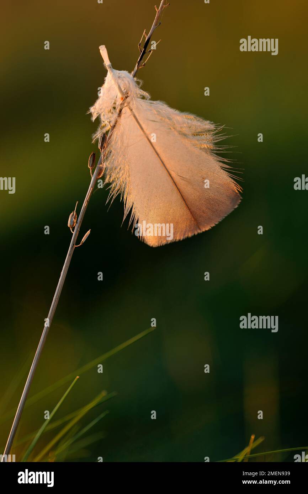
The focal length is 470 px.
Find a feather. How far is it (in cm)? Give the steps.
Position in the image: (163, 163)
Edges: (100, 48), (204, 230)
Size in pixels = √((204 − 100)² + (230 − 48)²) = 210 px
Real size ≈ 6.3 cm
Depth = focal length × real size ÷ size in pixels = 470 × 6.3 ÷ 210 = 14.1 cm
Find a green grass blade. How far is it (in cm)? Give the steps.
Position in the image: (48, 421)
Edges: (22, 461), (77, 376)
Size in pixels = √((77 − 22)² + (461 − 376)²) = 101 px
Real size ≈ 2.9 cm
Depth = focal length × real size ÷ size in pixels = 470 × 2.9 ÷ 101 = 13.5 cm
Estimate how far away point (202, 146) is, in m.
0.143
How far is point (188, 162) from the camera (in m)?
0.140
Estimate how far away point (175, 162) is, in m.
0.140
